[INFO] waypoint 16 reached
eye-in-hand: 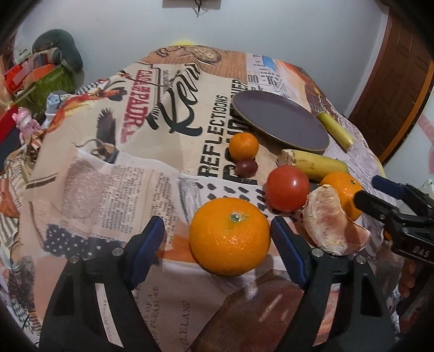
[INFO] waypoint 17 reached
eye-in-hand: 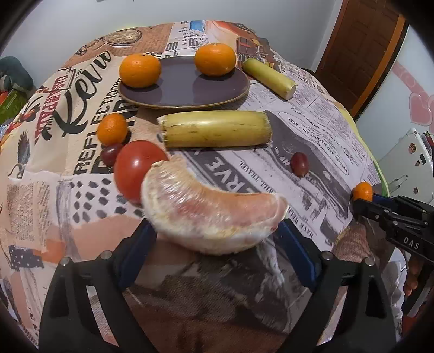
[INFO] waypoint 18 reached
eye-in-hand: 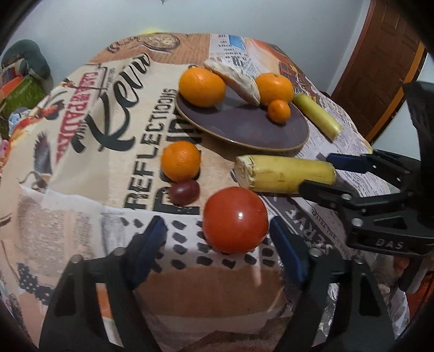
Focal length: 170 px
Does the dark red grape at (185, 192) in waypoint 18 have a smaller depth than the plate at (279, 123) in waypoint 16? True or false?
True.
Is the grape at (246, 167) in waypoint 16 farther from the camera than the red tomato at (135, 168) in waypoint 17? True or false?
True.
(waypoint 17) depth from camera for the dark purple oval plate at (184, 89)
21.2 cm.
